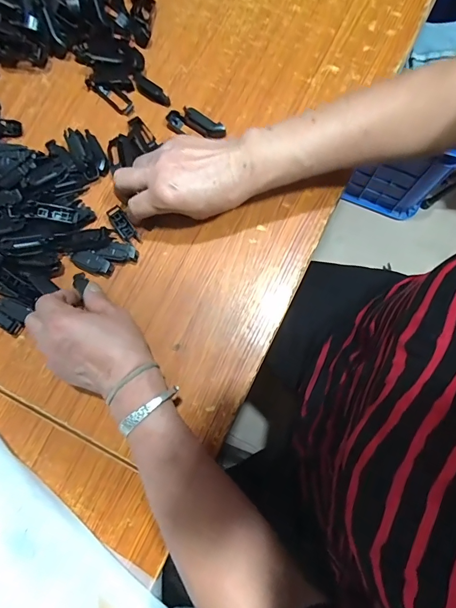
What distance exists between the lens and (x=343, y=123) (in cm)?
31.1

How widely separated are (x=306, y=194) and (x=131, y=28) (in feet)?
0.993

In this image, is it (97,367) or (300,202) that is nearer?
(97,367)

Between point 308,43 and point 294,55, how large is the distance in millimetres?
23

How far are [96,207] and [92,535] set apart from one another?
338 millimetres

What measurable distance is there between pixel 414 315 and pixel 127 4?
51.0cm

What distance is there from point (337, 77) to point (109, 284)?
35.4cm

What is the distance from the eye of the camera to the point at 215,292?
39.1 cm

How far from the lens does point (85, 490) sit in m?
0.362

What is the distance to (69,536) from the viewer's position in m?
0.347

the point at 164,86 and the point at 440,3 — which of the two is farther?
the point at 440,3

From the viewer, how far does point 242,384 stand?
370mm

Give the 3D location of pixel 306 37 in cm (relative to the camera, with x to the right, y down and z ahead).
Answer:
(9.4, -31.8, 43.6)

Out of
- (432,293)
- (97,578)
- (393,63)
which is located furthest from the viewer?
(393,63)

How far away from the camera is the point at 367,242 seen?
39.29 inches

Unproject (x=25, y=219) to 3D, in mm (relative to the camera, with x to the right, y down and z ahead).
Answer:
(-207, -86, 373)

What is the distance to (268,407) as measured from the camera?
92.2 cm

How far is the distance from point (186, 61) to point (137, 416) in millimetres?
414

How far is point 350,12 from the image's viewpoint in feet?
1.430

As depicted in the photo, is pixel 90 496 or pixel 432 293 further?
pixel 90 496

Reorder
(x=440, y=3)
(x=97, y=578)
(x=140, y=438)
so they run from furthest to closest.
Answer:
(x=440, y=3) > (x=97, y=578) > (x=140, y=438)

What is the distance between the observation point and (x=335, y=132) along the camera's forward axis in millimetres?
312

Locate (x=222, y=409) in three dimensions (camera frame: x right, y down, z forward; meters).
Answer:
(-0.005, 0.106, 0.369)
